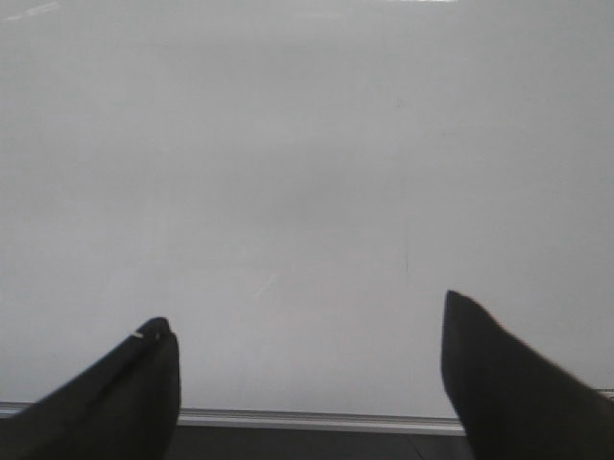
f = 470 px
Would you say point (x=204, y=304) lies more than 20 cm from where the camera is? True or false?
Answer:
True
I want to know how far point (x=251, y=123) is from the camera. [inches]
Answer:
Close to 12.4 in.
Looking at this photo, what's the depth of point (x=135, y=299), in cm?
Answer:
Roughly 37.0 cm.
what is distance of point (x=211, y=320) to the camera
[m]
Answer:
About 0.374 m.
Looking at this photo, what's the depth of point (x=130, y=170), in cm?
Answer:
Its depth is about 33.0 cm.
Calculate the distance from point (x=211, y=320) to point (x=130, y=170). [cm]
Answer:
Best guess: 13.1 cm.
